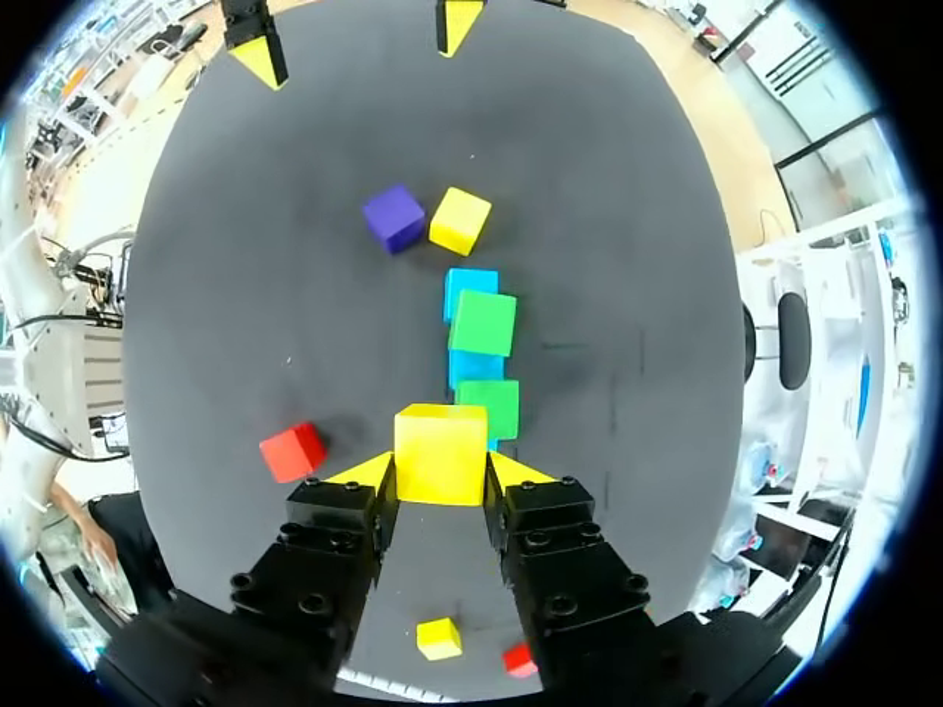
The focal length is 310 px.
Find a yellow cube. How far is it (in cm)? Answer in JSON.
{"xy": [460, 217], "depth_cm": 18.3}
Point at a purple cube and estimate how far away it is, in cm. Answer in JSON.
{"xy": [394, 214], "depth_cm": 18.1}
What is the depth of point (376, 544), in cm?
6.7
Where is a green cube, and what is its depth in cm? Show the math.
Pixel: (482, 324)
Endpoints: (478, 353), (487, 293)
Size in pixels = sqrt((487 - 478)**2 + (353 - 293)**2) = 61 px
Physical size ~ 3.0 cm
Depth = focal length * physical size / size in pixels = 310 * 3.0 / 61 = 15.2 cm
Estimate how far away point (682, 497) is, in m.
0.22
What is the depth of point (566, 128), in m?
0.23
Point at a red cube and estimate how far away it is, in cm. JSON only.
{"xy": [292, 452], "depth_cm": 16.7}
